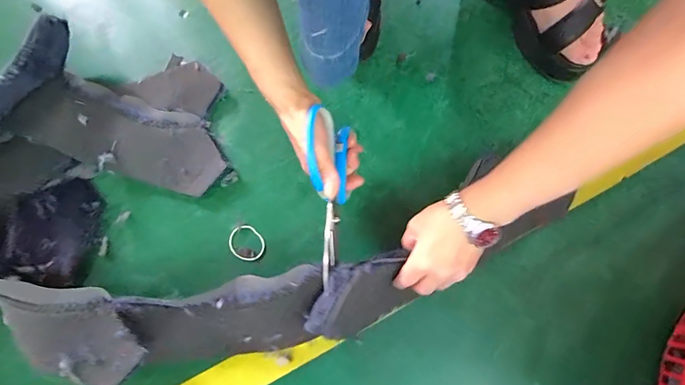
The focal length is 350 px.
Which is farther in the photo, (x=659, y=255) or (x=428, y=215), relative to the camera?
(x=659, y=255)

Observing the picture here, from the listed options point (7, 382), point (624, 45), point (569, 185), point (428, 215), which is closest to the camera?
point (624, 45)

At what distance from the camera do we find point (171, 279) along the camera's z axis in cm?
44.5

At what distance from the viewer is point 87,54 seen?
48.6 cm

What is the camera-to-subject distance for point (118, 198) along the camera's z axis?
0.452m

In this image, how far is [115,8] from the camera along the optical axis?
0.509 m

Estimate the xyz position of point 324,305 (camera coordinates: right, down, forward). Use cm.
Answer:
(-1.9, 12.0, 36.8)

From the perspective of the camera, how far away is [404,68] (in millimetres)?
498

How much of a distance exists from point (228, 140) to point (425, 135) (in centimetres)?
26.8

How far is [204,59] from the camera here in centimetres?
49.6

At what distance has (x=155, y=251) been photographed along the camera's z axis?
45.0 cm

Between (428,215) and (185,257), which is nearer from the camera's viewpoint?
(428,215)

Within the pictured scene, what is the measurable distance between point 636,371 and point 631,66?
39.7cm

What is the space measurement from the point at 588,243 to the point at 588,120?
0.905 feet

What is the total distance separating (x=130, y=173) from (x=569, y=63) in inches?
22.93

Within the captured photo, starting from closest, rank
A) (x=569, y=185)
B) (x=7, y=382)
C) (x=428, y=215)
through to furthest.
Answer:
(x=569, y=185) < (x=428, y=215) < (x=7, y=382)

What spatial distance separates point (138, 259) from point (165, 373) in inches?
5.64

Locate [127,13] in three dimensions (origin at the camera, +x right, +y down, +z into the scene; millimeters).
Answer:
(-316, -263, 514)

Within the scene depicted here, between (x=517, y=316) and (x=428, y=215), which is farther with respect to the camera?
(x=517, y=316)

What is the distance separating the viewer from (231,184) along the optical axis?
460mm

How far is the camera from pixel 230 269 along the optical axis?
443mm

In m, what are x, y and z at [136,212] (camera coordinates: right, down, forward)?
(-0.266, 0.026, 0.452)

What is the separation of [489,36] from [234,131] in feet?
1.263
